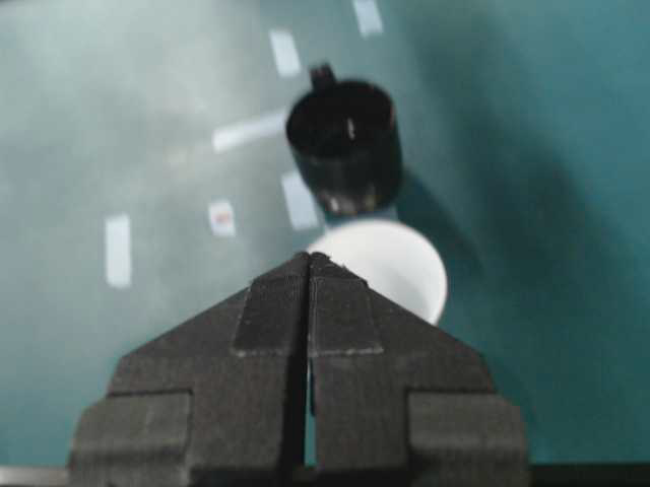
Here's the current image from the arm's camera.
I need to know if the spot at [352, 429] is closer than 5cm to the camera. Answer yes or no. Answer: No.
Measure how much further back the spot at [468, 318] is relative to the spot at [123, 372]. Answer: About 30.1cm.
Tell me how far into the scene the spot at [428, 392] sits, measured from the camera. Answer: About 8.0cm.
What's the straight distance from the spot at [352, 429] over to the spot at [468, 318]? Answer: About 31.5cm.
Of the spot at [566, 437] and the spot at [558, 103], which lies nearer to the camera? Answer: The spot at [566, 437].
